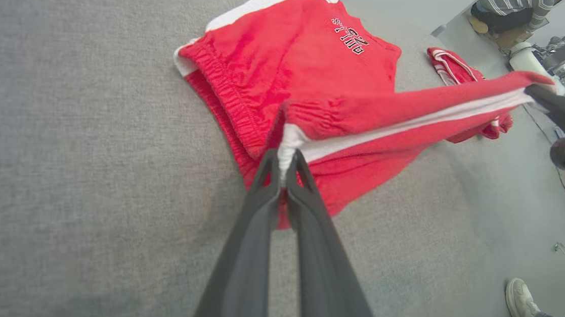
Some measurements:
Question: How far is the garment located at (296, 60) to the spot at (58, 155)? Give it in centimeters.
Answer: approx. 16.7 cm

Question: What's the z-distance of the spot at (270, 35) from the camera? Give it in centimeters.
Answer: approx. 19.7 cm

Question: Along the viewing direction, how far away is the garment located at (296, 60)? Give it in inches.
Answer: approx. 7.7 in

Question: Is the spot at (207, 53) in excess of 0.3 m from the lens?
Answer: no

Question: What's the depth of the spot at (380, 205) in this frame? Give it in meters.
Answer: approx. 0.224 m

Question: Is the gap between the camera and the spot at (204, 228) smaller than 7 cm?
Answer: no

